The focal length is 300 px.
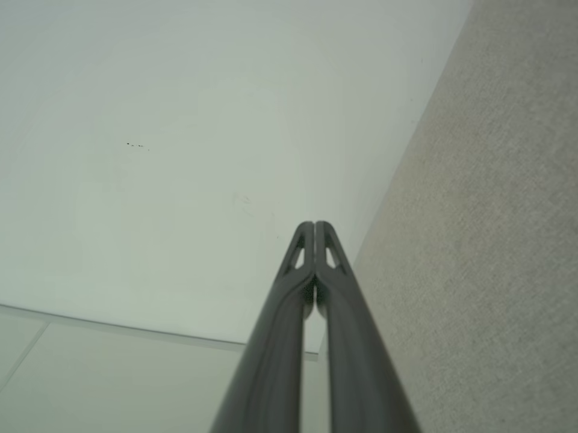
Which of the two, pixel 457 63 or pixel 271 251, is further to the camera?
pixel 271 251

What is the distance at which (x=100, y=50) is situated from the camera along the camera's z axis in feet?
1.81

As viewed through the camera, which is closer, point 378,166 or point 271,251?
point 378,166

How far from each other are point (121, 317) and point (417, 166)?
3.672ft

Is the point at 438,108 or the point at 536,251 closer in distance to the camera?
the point at 536,251

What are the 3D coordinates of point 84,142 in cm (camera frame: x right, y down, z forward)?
(-45.5, -16.5, 67.6)

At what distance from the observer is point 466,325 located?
203 millimetres

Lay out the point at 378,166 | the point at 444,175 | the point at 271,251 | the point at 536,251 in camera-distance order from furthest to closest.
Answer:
the point at 271,251 → the point at 378,166 → the point at 444,175 → the point at 536,251

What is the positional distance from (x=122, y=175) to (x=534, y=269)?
787 millimetres

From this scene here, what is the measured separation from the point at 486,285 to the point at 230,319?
0.94 m

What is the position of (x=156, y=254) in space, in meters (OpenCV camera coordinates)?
(-0.378, 0.107, 0.869)

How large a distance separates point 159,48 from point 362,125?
403 mm

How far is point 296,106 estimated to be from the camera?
1.877ft

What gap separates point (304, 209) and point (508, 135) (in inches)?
21.33

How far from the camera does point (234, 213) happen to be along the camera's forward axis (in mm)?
754

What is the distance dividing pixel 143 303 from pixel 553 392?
1.09 metres

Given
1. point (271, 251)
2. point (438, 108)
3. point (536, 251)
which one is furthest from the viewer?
point (271, 251)

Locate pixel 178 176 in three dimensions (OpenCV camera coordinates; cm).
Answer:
(-25.7, -9.4, 70.4)

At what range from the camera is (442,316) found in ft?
0.77

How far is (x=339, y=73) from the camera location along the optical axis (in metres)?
0.53

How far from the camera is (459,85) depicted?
0.911ft

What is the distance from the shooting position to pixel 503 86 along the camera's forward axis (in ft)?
0.69

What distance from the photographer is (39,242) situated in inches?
35.05
